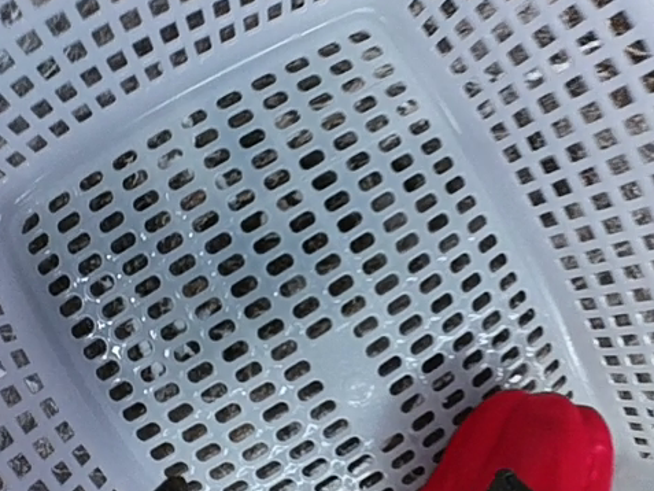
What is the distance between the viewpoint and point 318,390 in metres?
0.178

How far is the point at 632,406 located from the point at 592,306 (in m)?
0.057

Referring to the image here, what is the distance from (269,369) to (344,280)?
0.148 feet

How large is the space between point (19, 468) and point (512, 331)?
0.195 meters

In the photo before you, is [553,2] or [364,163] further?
[364,163]

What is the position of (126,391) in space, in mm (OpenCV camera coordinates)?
(-77, 56, 164)

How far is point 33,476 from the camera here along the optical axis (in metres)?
0.116

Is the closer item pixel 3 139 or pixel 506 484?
pixel 506 484

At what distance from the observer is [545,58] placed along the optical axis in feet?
0.471

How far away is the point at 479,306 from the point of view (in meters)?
0.192

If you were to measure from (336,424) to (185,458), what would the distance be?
2.41 inches

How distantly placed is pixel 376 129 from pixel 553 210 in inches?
3.16

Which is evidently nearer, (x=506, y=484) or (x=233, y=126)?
(x=506, y=484)

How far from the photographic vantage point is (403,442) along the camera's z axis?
0.591 feet

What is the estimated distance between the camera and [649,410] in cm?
17.2

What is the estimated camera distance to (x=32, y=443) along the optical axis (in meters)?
0.125

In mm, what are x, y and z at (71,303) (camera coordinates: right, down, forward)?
(-99, 22, 163)

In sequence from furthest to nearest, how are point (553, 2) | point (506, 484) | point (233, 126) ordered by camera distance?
point (233, 126) → point (553, 2) → point (506, 484)

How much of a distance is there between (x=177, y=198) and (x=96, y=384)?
0.079m

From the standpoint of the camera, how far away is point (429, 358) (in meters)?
0.185

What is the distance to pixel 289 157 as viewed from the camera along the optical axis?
18.0 centimetres

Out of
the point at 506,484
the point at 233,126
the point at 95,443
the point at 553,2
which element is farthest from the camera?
the point at 233,126

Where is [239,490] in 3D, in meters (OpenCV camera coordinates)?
(-0.035, 0.097, 0.168)
